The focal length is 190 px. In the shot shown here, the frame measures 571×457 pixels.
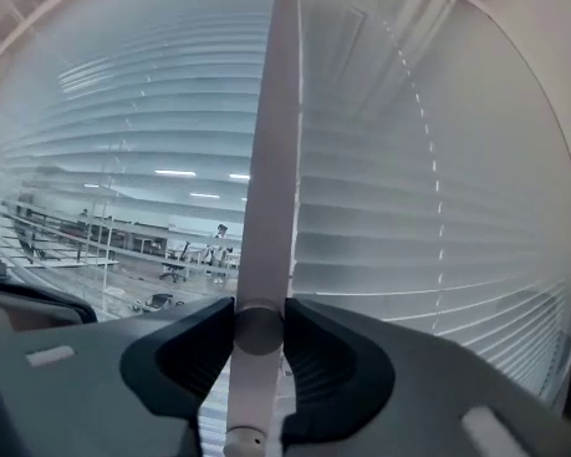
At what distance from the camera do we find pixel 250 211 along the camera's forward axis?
0.110 metres

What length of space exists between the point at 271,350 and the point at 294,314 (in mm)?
30

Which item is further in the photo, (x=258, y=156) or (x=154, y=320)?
(x=258, y=156)

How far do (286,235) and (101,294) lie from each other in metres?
0.190

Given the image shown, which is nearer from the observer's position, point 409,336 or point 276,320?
point 409,336

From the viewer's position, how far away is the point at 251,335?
4.09 inches

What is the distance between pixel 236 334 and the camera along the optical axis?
0.102 metres

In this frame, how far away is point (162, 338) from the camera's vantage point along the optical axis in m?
0.053

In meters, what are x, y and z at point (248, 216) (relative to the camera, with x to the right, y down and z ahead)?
(-0.022, -0.007, 0.110)

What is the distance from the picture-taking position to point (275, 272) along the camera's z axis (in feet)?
0.366

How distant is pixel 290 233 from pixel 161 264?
0.118 m

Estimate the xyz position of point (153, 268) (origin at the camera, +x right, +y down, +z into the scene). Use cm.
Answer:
(-11.4, 3.8, 14.1)

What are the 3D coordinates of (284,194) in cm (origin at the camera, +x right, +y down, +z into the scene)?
(-0.1, -2.0, 11.3)

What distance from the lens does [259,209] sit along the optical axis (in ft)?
0.364

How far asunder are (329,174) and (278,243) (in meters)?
0.076

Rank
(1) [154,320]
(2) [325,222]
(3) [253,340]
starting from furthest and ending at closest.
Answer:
(2) [325,222]
(3) [253,340]
(1) [154,320]

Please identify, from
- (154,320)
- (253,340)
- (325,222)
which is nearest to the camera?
(154,320)

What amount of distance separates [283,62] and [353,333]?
0.582 ft

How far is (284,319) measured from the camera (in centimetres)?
10.8

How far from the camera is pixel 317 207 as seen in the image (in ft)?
0.483

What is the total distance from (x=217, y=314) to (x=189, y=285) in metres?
0.075

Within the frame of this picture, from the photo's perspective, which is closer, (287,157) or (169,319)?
(169,319)

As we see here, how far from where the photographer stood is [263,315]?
0.345 ft
